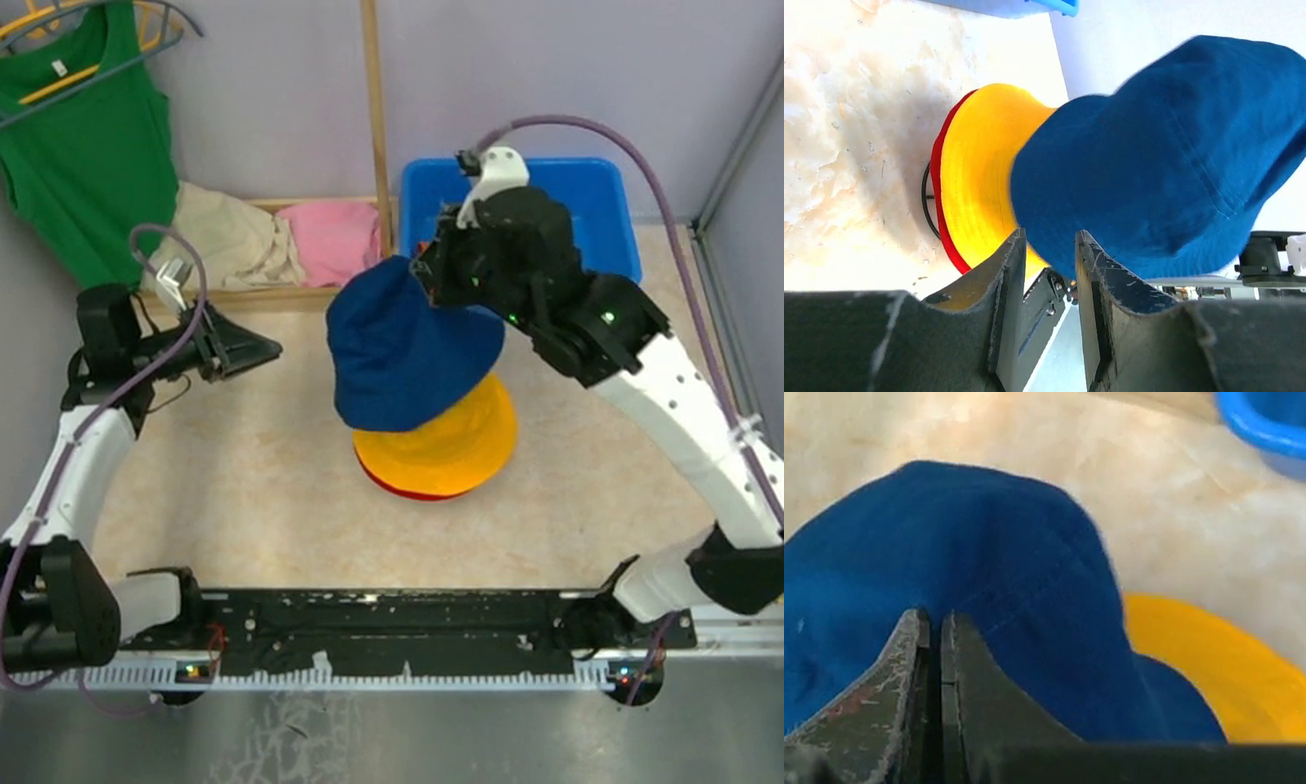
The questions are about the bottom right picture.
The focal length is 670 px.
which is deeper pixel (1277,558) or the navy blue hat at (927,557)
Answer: Pixel (1277,558)
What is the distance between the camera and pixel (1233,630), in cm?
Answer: 37.8 centimeters
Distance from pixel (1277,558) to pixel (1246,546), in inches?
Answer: 0.9 inches
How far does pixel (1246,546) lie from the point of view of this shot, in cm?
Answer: 51.1 centimeters
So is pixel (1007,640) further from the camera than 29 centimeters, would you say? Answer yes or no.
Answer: No
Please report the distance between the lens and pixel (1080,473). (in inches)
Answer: 21.6 inches
